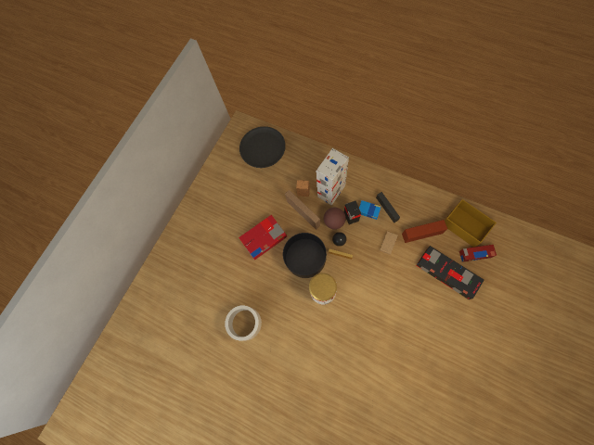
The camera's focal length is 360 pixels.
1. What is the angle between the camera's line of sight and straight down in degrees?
18
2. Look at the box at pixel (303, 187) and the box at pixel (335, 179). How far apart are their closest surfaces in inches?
1
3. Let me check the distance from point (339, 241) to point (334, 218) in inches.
3
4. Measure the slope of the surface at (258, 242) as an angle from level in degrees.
0
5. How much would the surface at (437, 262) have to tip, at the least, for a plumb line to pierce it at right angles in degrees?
0
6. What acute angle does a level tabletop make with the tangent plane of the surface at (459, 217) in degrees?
0
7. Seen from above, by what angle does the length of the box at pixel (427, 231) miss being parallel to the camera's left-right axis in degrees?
13
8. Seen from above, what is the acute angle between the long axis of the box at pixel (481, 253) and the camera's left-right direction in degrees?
8
